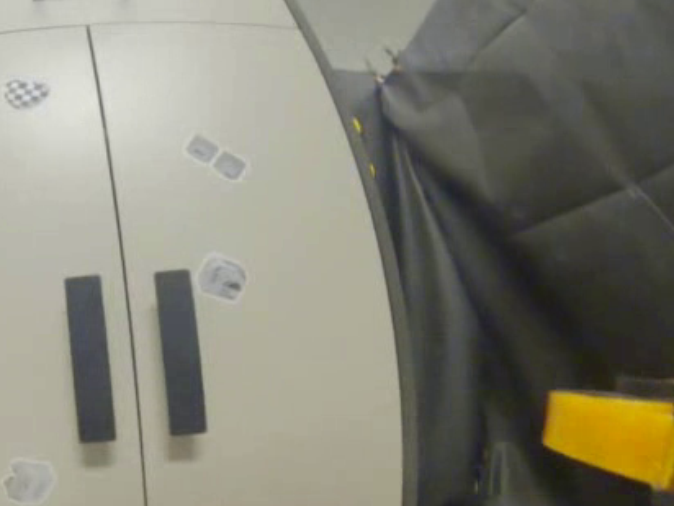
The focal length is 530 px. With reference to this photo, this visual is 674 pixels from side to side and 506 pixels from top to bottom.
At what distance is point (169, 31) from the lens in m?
0.54

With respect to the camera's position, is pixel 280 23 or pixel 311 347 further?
pixel 280 23

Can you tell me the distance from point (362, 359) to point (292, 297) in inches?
3.48

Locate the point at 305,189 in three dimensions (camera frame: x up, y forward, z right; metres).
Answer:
(0.067, 0.500, -0.028)

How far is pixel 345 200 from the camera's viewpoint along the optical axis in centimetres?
50.8

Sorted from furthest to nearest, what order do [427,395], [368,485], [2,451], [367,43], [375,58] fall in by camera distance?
[367,43] > [375,58] > [427,395] > [368,485] > [2,451]

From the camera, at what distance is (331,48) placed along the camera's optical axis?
2704 mm

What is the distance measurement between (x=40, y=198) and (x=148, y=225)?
105mm

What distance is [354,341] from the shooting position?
1.528ft

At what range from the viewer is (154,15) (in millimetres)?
549

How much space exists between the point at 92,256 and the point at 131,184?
8.8cm

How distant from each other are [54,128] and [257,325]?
0.29m

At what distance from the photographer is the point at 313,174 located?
50.8cm

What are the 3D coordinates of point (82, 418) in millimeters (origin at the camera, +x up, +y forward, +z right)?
(-148, 353, -192)

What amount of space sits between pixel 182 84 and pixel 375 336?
0.34 metres

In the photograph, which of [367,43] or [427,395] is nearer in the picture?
[427,395]

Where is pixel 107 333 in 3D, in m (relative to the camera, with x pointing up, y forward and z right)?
(-0.072, 0.381, -0.181)

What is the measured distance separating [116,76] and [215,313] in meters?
0.30

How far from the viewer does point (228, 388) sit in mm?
425

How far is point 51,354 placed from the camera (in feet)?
1.25

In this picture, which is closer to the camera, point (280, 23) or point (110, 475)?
point (110, 475)

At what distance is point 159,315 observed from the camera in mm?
408

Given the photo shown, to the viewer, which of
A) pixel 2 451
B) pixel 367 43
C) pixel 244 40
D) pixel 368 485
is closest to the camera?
pixel 2 451
